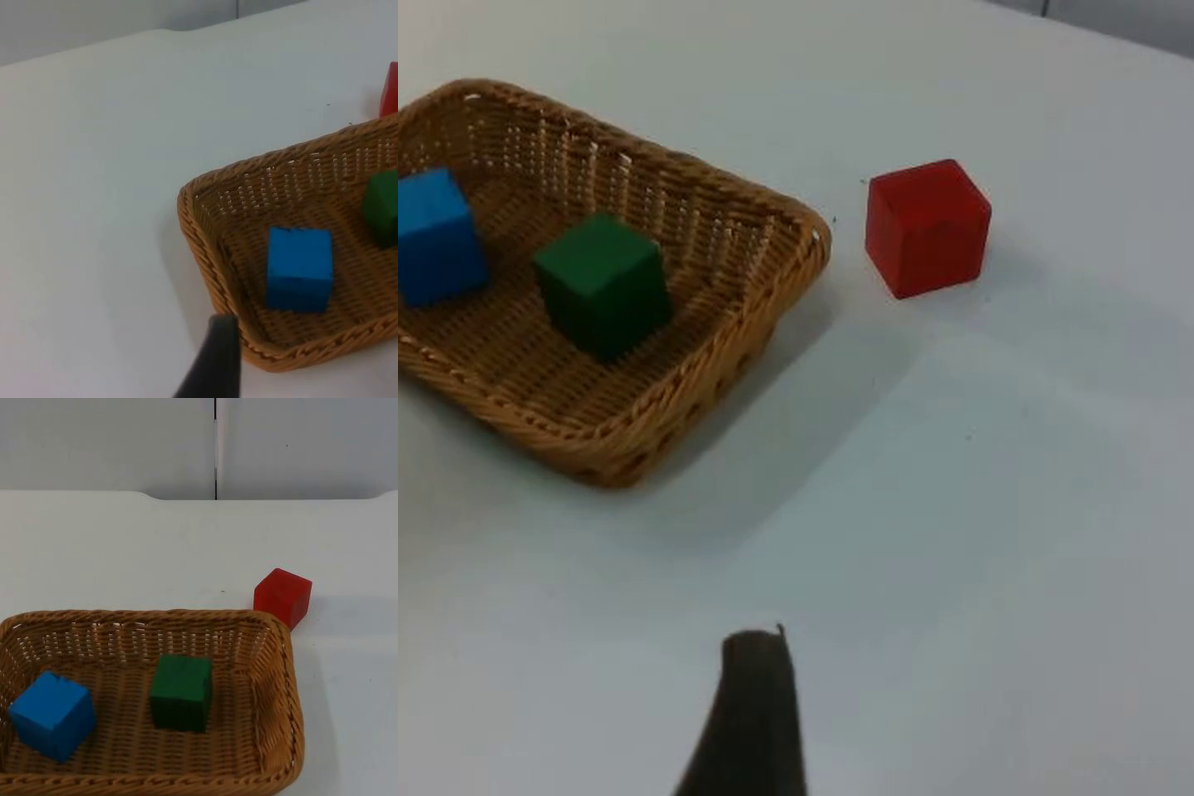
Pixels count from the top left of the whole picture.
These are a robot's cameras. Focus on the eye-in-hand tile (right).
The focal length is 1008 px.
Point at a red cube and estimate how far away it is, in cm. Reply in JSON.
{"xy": [926, 226], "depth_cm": 52.3}
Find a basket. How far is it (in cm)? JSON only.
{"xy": [625, 457], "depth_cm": 46.1}
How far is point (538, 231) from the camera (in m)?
0.614
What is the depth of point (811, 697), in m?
0.411
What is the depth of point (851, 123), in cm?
67.1
